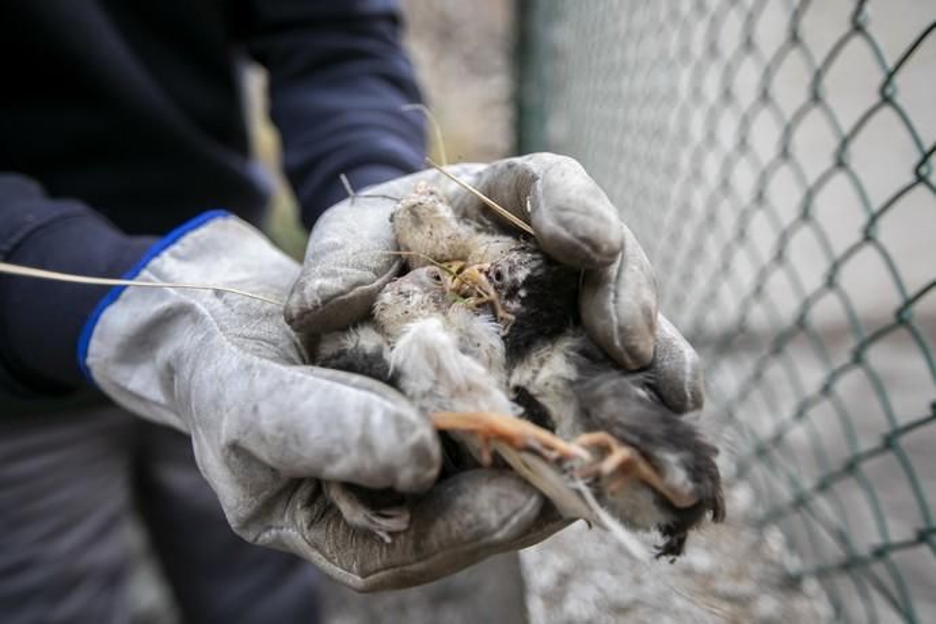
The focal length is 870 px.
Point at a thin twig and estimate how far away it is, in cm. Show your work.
Position in the image: (484, 200)
Endpoints: (426, 159), (535, 235)
Size in the image = sqrt((535 - 426)^2 + (235 - 159)^2) = 133 px
Actual size: about 5.7 cm
Distance from the camera = focal length * actual size / size in the image = 870 * 5.7 / 133 = 37.3 cm
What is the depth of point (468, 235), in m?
0.398
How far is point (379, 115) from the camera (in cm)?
56.6
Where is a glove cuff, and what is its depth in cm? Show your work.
Position in the image: (133, 276)
Endpoints: (78, 361), (209, 210)
Size in the image = sqrt((209 - 78)^2 + (361 - 210)^2) = 200 px
Actual size: about 9.4 cm
Distance from the camera = focal length * actual size / size in the image = 870 * 9.4 / 200 = 40.9 cm
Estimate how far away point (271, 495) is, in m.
0.351
